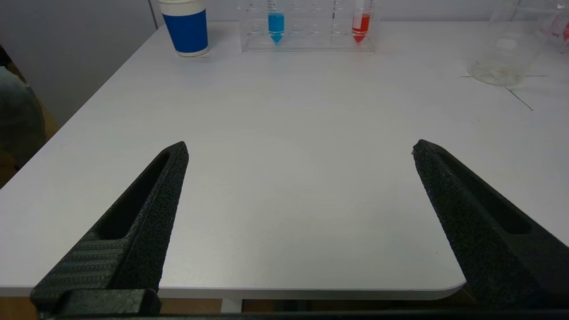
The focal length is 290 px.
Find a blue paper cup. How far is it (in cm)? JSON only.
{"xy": [190, 28], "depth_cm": 47.8}
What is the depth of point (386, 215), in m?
0.255
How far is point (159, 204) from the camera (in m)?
0.090
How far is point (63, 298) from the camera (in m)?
0.060
